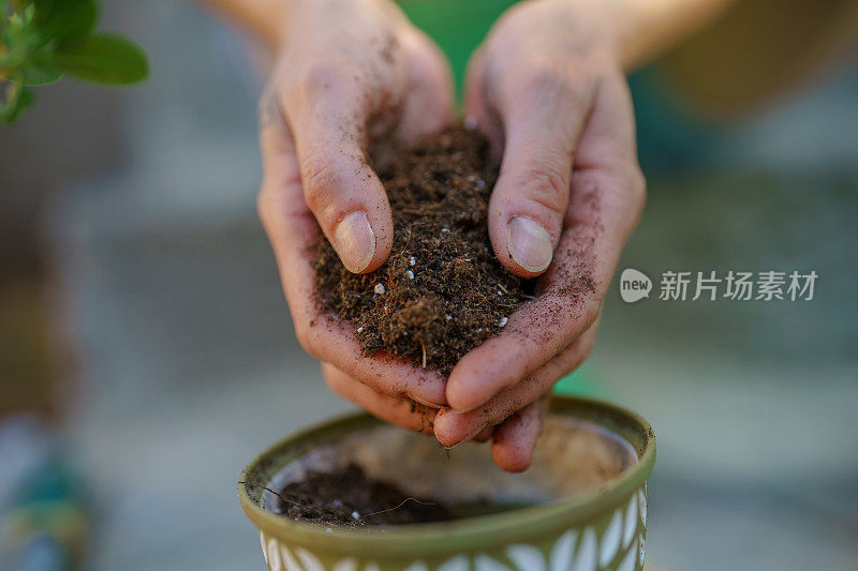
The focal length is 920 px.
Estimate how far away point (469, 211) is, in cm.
48.2
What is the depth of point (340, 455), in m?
0.465
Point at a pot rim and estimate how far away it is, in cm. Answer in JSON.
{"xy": [476, 524], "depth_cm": 34.5}
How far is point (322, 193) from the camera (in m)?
0.460
